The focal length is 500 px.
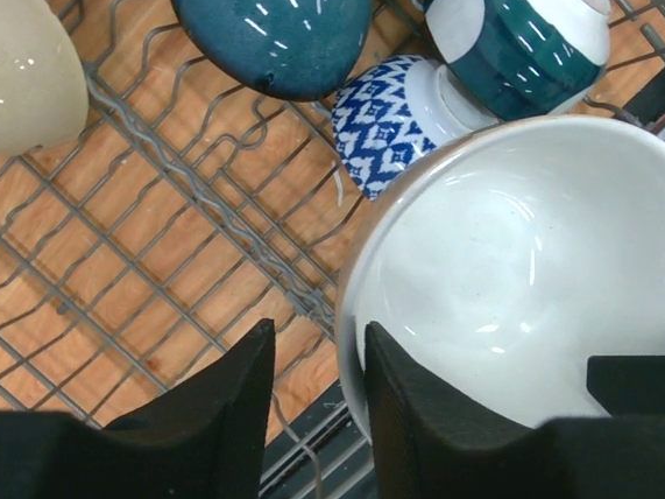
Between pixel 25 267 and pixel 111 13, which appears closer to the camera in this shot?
pixel 111 13

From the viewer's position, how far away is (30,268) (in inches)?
14.87

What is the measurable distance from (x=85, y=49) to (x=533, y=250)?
1.115 ft

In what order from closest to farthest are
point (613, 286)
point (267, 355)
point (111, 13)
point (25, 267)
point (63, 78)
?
point (267, 355)
point (613, 286)
point (63, 78)
point (111, 13)
point (25, 267)

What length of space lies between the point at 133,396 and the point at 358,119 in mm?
288

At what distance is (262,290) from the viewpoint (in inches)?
15.40

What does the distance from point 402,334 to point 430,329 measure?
1.2cm

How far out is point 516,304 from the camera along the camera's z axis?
0.621ft

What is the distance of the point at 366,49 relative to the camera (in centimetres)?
36.5

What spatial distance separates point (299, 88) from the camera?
0.952ft

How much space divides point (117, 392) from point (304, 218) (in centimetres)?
21.0

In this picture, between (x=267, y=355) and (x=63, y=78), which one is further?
(x=63, y=78)

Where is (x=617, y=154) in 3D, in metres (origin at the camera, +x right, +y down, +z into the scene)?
(0.077, -0.026, 0.137)

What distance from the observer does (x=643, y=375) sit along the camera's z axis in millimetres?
157

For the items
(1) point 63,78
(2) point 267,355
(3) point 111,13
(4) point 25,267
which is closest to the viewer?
(2) point 267,355

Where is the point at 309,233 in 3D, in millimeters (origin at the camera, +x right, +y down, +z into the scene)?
(-18, -12, 387)

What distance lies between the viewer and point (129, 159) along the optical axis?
0.374 meters

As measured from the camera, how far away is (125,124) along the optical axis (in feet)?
1.187

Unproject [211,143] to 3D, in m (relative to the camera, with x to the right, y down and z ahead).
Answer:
(-0.090, -0.078, 0.374)

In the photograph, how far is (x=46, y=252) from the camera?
0.384 meters

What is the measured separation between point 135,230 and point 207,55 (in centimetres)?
16.4

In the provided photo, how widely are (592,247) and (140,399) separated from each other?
1.185ft

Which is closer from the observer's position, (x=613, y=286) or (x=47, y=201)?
(x=613, y=286)
